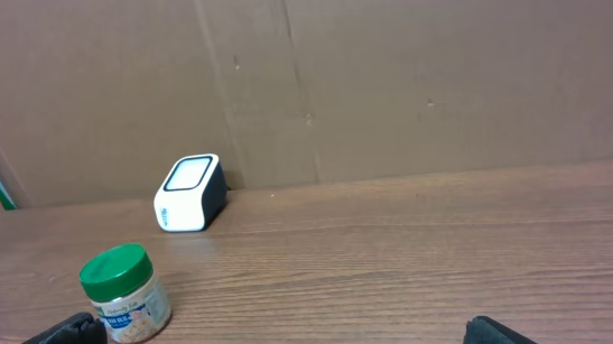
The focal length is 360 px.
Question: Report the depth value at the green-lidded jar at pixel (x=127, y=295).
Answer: About 34.9 centimeters.

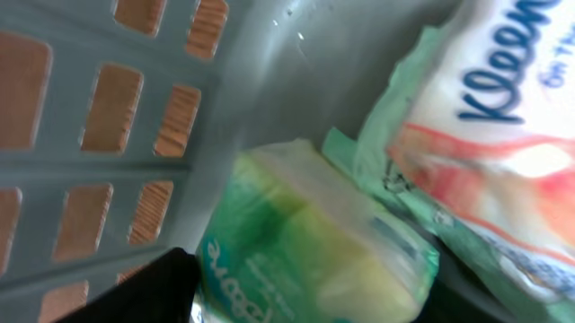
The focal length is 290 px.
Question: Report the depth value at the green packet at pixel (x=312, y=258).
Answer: About 6.3 centimeters.

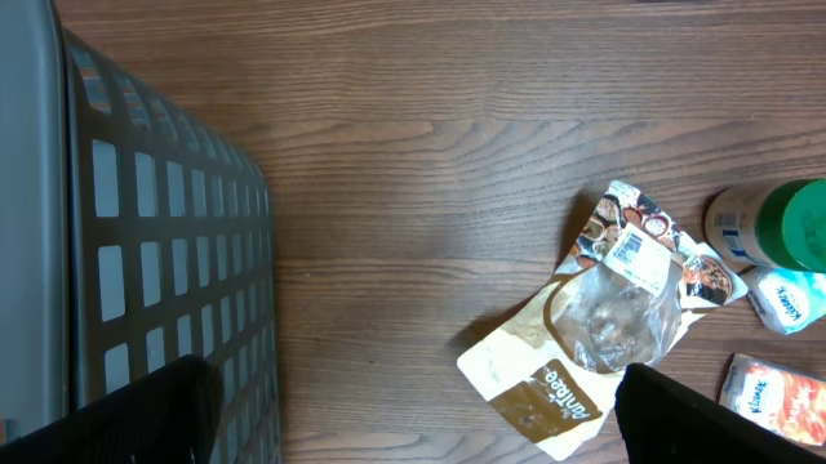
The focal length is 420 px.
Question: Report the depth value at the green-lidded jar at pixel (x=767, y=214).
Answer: About 29.3 centimeters.

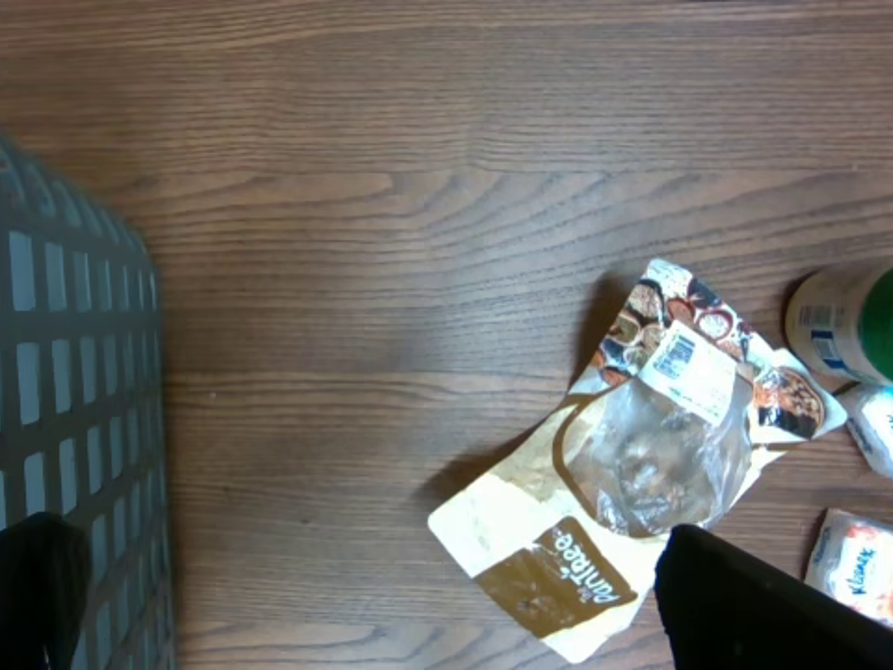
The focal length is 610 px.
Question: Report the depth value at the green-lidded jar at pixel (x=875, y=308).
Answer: About 29.3 centimeters.

